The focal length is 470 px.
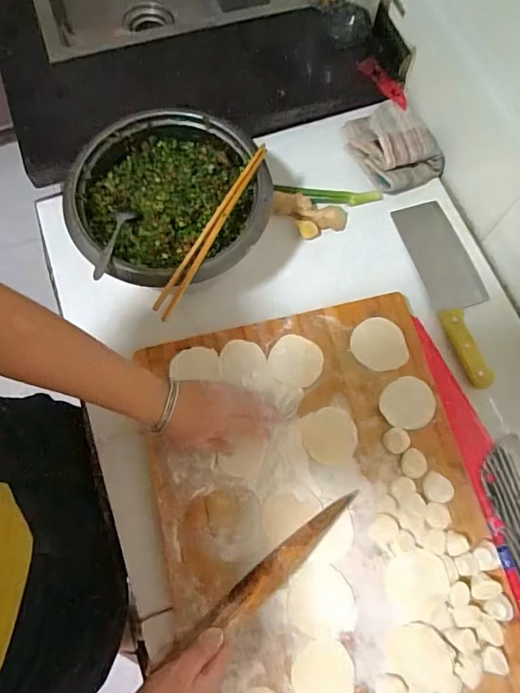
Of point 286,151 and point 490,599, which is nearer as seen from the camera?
point 490,599

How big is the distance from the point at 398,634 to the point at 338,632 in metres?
0.066

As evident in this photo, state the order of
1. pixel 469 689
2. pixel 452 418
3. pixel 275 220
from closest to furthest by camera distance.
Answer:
pixel 469 689
pixel 452 418
pixel 275 220

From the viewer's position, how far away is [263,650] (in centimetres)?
50.7

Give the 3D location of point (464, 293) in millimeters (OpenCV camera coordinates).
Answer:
(291, -76, 667)

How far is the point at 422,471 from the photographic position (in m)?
0.560

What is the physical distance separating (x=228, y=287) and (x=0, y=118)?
4.110ft

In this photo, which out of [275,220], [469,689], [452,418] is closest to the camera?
[469,689]

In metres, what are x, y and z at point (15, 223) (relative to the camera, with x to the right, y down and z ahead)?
(-0.799, -0.402, 1.532)

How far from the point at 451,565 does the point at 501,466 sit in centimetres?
14.4

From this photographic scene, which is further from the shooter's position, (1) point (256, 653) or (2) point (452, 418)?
(2) point (452, 418)

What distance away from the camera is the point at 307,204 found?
0.696 m

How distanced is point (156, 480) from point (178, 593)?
12.7 centimetres

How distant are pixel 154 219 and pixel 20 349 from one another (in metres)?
0.294

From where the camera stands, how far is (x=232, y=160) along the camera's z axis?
639 millimetres

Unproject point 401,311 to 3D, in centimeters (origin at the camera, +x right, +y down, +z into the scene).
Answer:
(19.3, -4.8, 63.7)

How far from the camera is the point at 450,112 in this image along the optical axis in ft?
2.402

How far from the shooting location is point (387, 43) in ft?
2.440

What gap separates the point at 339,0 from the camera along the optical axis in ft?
2.402

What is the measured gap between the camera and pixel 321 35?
795mm

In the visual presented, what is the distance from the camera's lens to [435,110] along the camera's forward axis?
0.732 m

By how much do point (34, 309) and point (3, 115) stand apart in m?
1.377

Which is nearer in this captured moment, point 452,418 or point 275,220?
point 452,418
